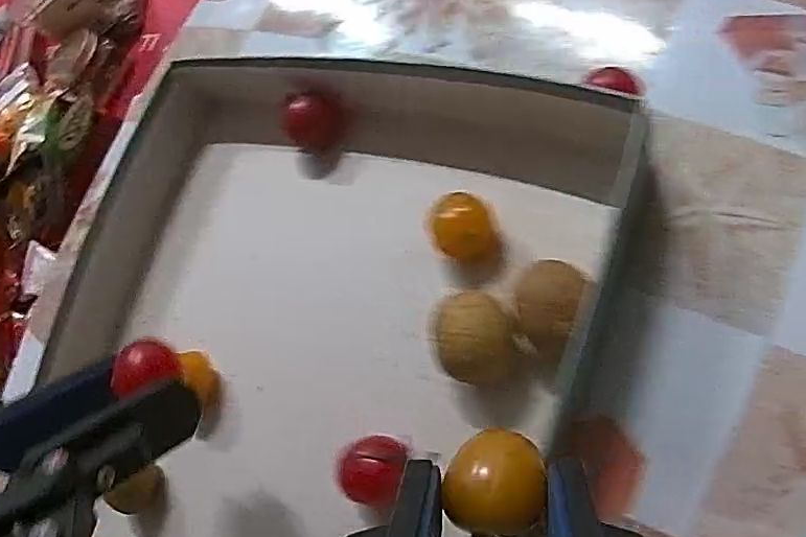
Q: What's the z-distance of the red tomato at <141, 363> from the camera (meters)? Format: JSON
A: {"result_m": 0.158}
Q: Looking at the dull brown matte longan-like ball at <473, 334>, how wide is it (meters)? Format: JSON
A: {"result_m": 0.023}
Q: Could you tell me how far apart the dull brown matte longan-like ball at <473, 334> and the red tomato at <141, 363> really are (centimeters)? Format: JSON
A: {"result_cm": 9.3}
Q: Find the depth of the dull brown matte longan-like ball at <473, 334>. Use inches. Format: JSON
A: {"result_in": 7.0}
